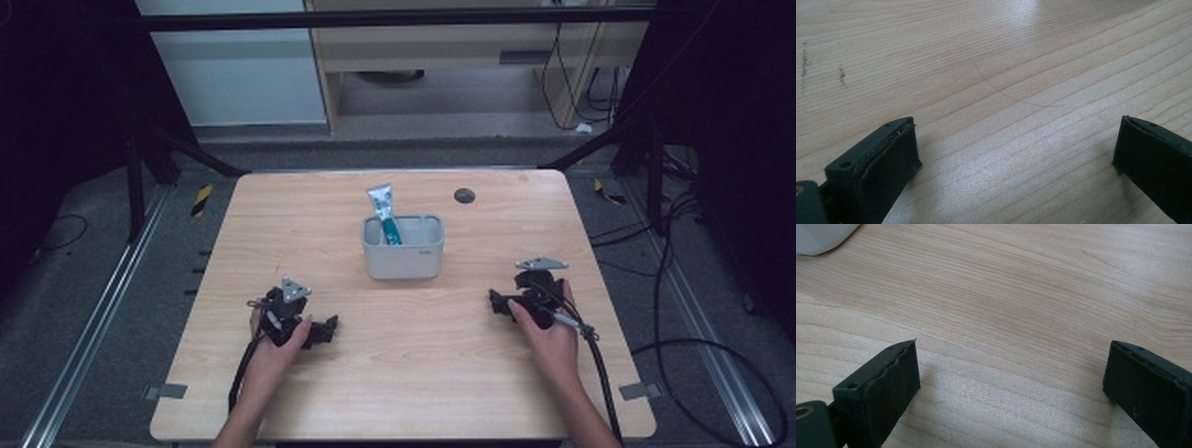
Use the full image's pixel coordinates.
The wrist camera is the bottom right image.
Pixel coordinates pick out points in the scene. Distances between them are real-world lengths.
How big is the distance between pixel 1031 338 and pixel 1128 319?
5.8 cm

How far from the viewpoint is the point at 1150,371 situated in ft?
0.215

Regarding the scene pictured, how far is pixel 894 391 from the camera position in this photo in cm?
6.8

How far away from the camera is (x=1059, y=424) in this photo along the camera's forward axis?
90 mm

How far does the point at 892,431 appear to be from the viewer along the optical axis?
0.289ft

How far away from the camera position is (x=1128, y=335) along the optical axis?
0.111m

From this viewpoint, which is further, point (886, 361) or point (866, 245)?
point (866, 245)

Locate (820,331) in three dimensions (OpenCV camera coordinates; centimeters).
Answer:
(-9.5, -0.3, 11.1)

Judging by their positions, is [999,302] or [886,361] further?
[999,302]

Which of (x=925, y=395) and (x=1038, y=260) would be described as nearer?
(x=925, y=395)

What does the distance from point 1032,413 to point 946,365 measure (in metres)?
0.047

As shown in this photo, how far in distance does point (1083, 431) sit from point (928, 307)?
10.2 centimetres

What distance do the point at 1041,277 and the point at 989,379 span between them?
7.4cm

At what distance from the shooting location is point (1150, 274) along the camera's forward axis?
13.2 centimetres

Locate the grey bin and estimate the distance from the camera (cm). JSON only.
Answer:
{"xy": [821, 238], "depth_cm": 12.9}

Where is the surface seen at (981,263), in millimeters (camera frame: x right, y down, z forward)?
(-8, -49, 135)

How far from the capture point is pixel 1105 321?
115 mm

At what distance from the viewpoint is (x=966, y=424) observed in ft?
0.295
